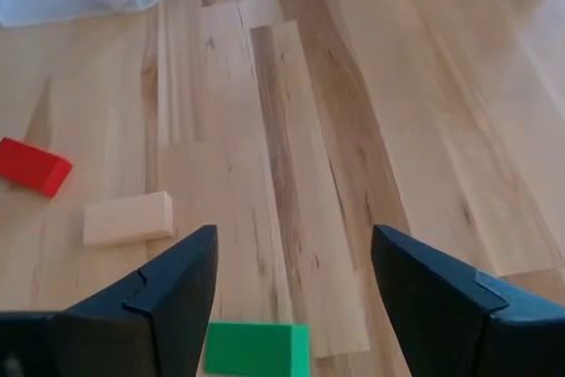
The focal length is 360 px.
Operator: To close the horizontal gap between the plain wood block at 127,218 and the gripper by moving only the plain wood block at 127,218, should it be shifted right or left?
Robot: right
Operator: Cutting a strip off one side of this photo to lose the lone green bar at 248,350 but keep the plain wood block at 127,218, which side should I cut, left or right?
Robot: right
Operator: If the picture were flipped upside down, would the plain wood block at 127,218 be below the lone green bar at 248,350?
Robot: yes
Operator: In a coordinate system for this image where y increases upward, would the plain wood block at 127,218 get a lower y value than the lone green bar at 248,350?
Robot: no
